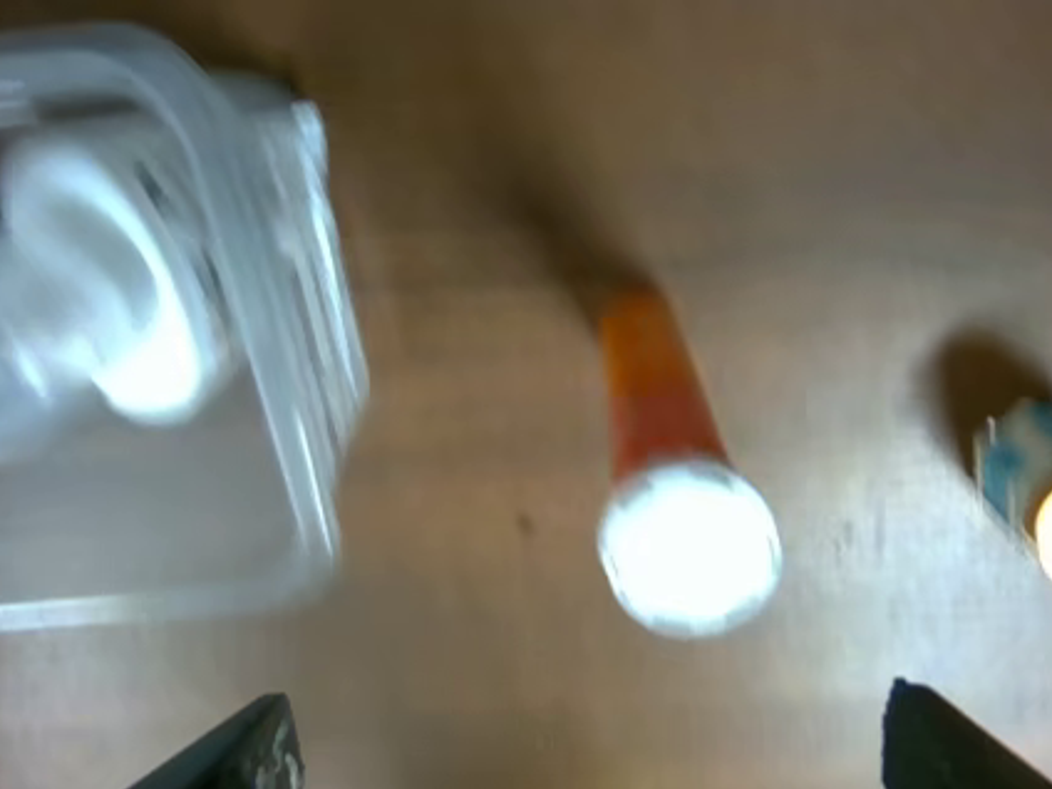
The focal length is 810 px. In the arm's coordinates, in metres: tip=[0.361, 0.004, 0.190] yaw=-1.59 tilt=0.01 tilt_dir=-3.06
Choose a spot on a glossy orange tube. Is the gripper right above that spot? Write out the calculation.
Glossy orange tube: pixel (663, 430)
Going straight down, the gripper lands at: (564, 296)
Gap right in the picture ≈ 0.022 m
Gap up in the picture ≈ -0.001 m
Picture right, in the arm's axes = (cos(yaw), sin(yaw)) = (cos(-1.59), sin(-1.59)) = (-0.019, -1.000)
Picture up, in the arm's axes = (-sin(yaw), cos(yaw)) = (1.000, -0.019)
Move = gap right * picture right + gap up * picture up = 0.022 * (-0.019, -1.000) + (-0.001) * (1.000, -0.019) = (-0.001, -0.022) m
Goal = tip + move = (0.361, 0.004) + (-0.001, -0.022) = (0.360, -0.018) m
Distance to move = sqrt((-0.001)^2 + (-0.022)^2) = 0.022 m
Lined up (within 0.02 m)? 0.022 >= 0.02, so no
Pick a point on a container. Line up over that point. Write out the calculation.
Container: pixel (152, 522)
Going straight down, the gripper lands at: (564, 296)
Gap right in the picture ≈ -0.163 m
Gap up in the picture ≈ -0.093 m
Picture right, in the arm's axes = (cos(yaw), sin(yaw)) = (cos(-1.59), sin(-1.59)) = (-0.019, -1.000)
Picture up, in the arm's axes = (-sin(yaw), cos(yaw)) = (1.000, -0.019)
Move = gap right * picture right + gap up * picture up = -0.163 * (-0.019, -1.000) + (-0.093) * (1.000, -0.019) = (-0.090, 0.165) m
Goal = tip + move = (0.361, 0.004) + (-0.090, 0.165) = (0.271, 0.169) m
Distance to move = sqrt((-0.090)^2 + 0.165^2) = 0.188 m
Lined up before the move (within 0.02 m)? 0.188 >= 0.02, so no
